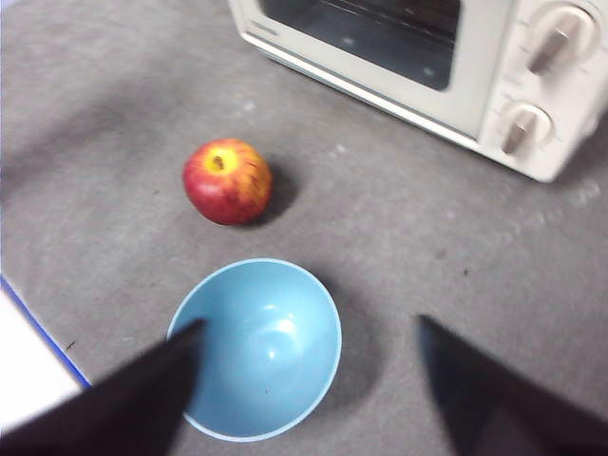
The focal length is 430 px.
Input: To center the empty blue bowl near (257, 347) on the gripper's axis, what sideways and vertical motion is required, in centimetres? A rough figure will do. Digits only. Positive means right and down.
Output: -4, 14
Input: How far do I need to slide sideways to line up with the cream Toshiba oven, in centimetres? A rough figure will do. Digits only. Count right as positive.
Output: 10
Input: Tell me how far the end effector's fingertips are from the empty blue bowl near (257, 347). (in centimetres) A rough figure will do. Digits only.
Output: 22
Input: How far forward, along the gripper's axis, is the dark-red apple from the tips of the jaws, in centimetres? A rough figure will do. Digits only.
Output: 23
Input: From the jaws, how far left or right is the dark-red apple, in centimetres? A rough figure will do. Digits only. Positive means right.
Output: -7
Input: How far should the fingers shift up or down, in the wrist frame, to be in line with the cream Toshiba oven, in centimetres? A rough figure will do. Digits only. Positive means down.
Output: -7
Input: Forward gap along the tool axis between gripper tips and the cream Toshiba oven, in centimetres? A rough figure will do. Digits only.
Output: 25
